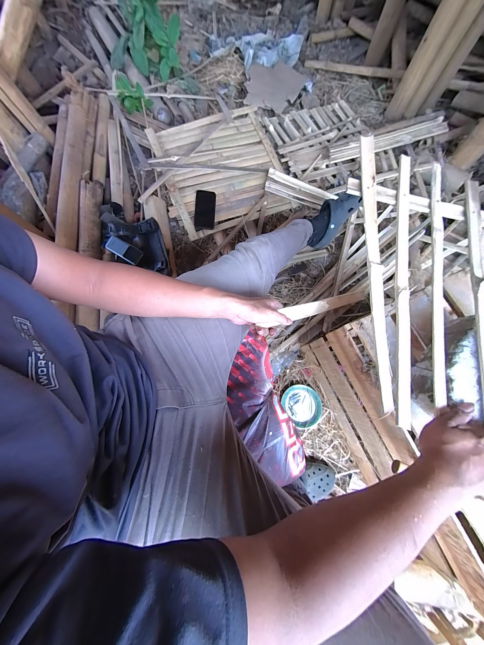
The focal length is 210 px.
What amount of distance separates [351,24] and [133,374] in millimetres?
2329

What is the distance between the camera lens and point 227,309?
0.38 metres

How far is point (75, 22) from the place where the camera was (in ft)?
3.83

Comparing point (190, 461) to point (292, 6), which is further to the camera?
point (292, 6)

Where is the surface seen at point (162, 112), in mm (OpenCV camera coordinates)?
(-370, -978, 960)

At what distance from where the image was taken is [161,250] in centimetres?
73.5

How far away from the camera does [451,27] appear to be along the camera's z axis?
847mm

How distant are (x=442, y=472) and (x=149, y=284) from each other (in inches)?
19.14

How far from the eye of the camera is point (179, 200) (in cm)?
82.2

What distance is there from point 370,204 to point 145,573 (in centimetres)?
56.6

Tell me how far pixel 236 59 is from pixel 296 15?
75.7cm

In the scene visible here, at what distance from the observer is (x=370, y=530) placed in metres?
0.22

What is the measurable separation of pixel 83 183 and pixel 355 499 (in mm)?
1150

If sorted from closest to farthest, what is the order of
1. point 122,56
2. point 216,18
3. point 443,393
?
point 443,393, point 122,56, point 216,18

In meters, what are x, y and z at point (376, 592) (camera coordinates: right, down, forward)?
(0.128, 0.257, 0.196)

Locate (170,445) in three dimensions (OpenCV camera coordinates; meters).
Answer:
(-0.107, 0.185, 0.310)

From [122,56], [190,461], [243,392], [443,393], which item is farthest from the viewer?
[122,56]

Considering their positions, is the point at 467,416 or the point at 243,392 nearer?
the point at 467,416

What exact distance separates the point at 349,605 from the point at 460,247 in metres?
1.06

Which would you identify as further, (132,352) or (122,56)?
(122,56)

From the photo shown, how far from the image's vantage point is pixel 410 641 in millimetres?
210

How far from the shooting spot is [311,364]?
0.70m

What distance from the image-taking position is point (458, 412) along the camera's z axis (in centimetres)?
31.6
